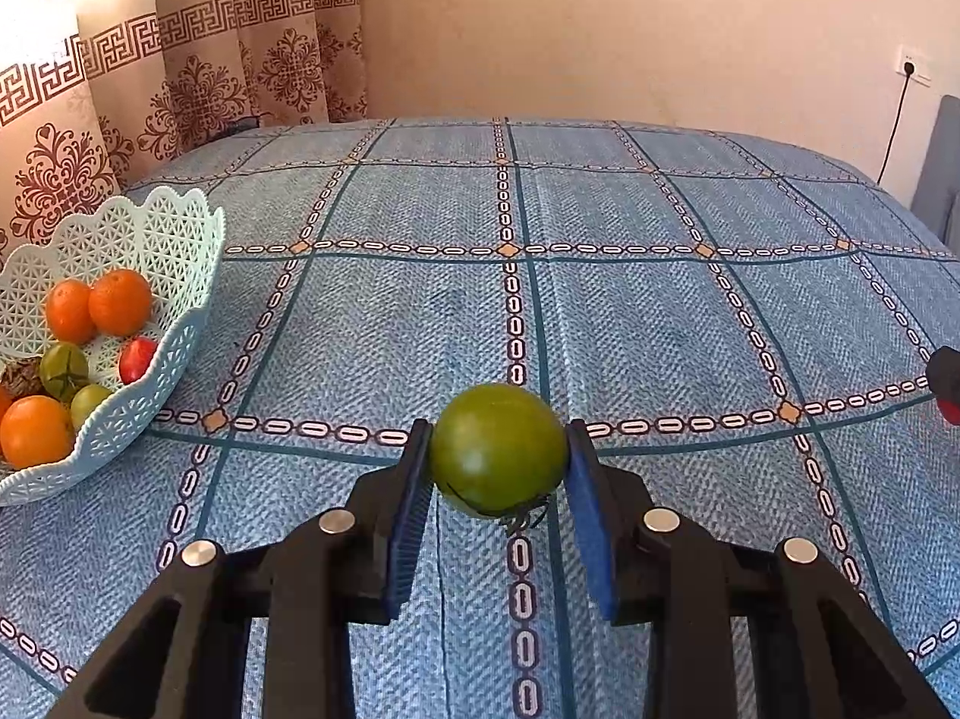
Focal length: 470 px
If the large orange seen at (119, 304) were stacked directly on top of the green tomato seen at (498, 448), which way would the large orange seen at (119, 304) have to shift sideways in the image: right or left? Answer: Right.
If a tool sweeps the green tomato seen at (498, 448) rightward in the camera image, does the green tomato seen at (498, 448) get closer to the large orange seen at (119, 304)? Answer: No.
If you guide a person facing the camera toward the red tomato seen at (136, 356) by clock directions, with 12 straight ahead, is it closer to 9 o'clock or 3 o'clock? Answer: 3 o'clock.
